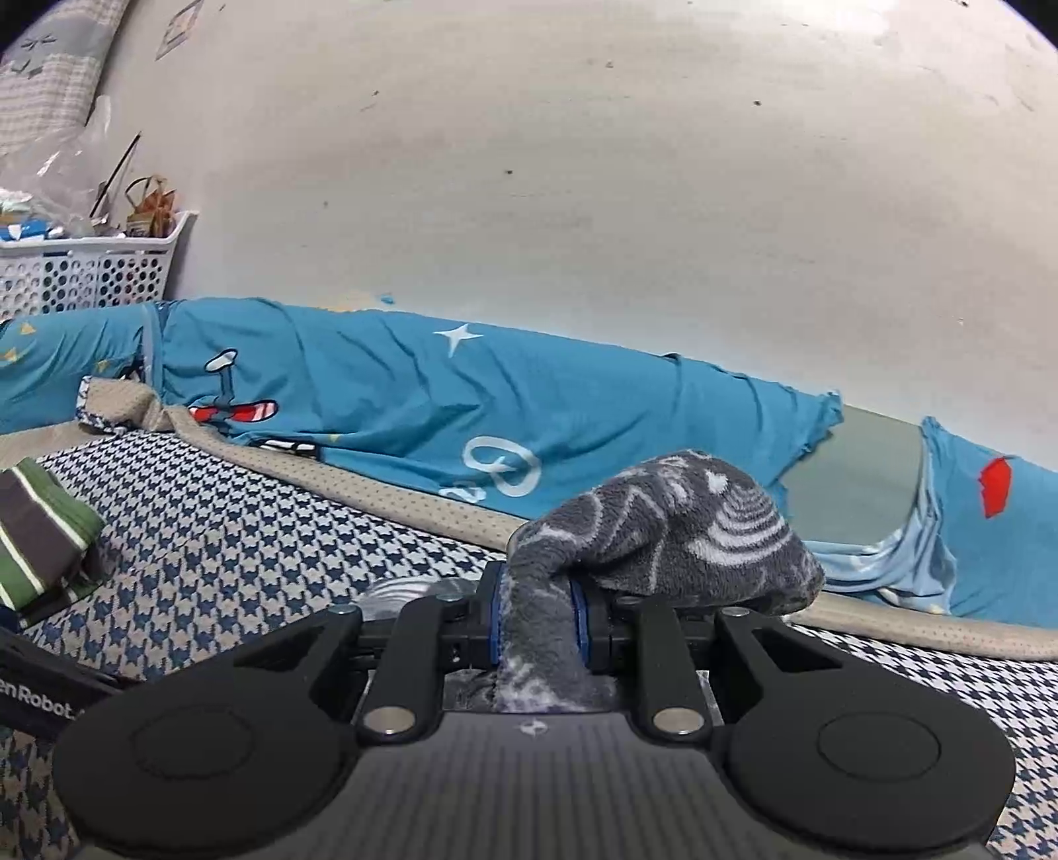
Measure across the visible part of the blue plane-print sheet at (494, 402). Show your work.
Real size: about 16.6 cm
Endpoints: (478, 503), (506, 329)
Size in pixels = sqrt((506 - 478)^2 + (503 - 329)^2) = 176 px
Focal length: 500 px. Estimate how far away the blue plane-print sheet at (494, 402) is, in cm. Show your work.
Distance = focal length * real size / size in pixels = 500 * 16.6 / 176 = 47.2 cm
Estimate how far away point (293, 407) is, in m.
0.51
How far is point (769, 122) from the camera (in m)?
0.38
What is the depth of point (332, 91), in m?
0.52
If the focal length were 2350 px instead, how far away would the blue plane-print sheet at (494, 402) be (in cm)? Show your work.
Distance = focal length * real size / size in pixels = 2350 * 16.6 / 176 = 221.6 cm
